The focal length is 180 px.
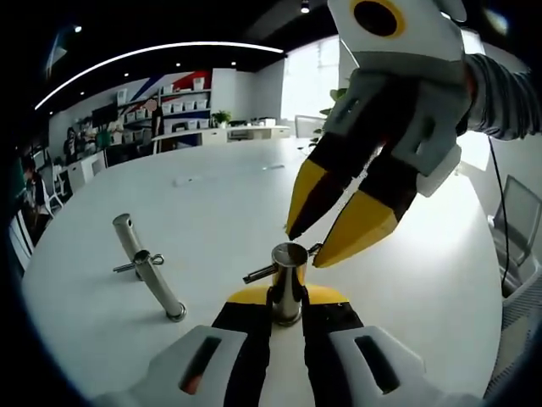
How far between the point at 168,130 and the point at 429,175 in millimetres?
5336

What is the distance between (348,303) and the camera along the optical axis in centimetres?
7.6

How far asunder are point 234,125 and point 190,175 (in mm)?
3382

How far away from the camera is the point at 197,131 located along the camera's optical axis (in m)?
2.594

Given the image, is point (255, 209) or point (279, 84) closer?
point (255, 209)

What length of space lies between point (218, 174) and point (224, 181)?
59mm

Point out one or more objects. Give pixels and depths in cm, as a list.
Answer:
- thin cotter pin (260, 273): 9.2 cm
- metal pin (288, 265): 8.8 cm

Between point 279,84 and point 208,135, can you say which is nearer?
point 208,135

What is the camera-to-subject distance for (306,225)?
11.0cm

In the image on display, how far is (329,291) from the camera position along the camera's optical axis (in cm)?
9.1

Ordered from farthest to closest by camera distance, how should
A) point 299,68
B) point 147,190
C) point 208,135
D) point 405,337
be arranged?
point 299,68 → point 208,135 → point 147,190 → point 405,337

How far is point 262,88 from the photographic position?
4447mm

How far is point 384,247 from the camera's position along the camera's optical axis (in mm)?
196

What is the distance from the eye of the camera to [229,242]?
19.4cm

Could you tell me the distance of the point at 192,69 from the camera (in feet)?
11.598

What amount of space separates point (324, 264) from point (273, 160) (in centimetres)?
49.5

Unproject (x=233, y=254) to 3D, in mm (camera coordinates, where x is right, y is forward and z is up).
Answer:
(-52, 178, -49)

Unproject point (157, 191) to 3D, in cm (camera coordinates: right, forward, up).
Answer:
(-26.9, 31.6, 3.5)
